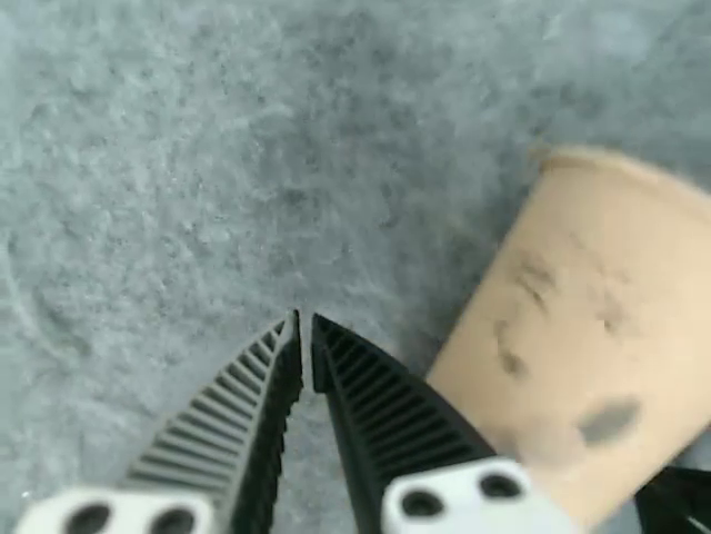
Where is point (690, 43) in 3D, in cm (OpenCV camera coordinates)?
(11.3, -7.5, 16.7)

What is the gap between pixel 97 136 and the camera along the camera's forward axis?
146 millimetres

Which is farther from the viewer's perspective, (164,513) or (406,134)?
(406,134)

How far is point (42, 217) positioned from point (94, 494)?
0.101m

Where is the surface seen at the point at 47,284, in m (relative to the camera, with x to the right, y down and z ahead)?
(-0.089, 0.004, 0.146)

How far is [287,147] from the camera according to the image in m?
0.152

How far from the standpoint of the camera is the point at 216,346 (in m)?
0.153

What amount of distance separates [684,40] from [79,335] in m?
0.215

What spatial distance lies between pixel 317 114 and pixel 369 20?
33 millimetres

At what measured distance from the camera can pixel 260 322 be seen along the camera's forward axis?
0.507 ft

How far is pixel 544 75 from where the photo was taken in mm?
161

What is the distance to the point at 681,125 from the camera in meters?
0.168

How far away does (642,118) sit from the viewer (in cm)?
16.7

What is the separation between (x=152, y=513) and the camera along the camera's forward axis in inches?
2.76

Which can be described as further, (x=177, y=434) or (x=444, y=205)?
(x=444, y=205)

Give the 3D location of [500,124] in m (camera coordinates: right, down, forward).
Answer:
(0.047, -0.046, 0.160)

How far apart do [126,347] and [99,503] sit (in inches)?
3.35

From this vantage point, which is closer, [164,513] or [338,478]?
[164,513]

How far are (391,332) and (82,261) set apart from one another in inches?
3.73

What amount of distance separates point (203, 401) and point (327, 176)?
81mm

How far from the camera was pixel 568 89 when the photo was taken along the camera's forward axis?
16.3cm
